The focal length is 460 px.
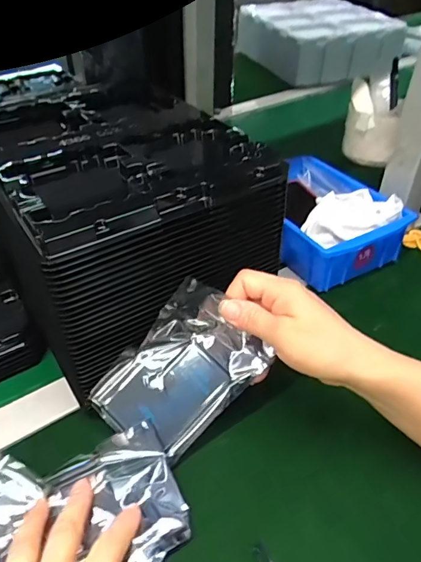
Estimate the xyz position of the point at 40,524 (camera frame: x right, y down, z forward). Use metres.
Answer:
(-0.114, 0.163, 0.302)

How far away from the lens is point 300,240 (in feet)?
1.672

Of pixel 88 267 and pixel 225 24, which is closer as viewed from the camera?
pixel 88 267

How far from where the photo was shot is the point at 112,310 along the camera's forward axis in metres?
0.341

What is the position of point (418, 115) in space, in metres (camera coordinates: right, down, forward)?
(0.235, -0.187, 0.523)

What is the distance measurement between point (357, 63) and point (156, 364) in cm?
105.5

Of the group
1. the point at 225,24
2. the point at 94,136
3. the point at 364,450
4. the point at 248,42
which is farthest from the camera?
the point at 248,42

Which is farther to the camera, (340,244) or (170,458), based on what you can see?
(340,244)

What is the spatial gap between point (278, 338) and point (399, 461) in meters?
0.130

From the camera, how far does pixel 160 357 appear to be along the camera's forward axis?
371mm

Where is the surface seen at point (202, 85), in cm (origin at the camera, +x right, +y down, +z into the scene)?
(-1.6, -36.5, 85.9)

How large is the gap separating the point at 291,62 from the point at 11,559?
3.625 feet

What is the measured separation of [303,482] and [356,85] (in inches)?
19.45

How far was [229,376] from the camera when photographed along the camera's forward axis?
0.366m

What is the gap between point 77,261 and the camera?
30.9 centimetres

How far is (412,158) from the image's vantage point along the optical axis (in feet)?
1.809

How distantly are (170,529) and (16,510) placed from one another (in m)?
0.110

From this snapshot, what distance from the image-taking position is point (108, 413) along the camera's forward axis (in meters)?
0.370

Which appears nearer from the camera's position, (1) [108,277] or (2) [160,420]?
(1) [108,277]

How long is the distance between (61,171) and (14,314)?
15.7 cm

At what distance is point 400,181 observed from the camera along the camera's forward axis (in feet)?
1.883

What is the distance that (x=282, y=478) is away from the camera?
1.151ft

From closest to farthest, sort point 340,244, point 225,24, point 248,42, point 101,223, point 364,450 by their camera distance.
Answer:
1. point 101,223
2. point 364,450
3. point 340,244
4. point 225,24
5. point 248,42
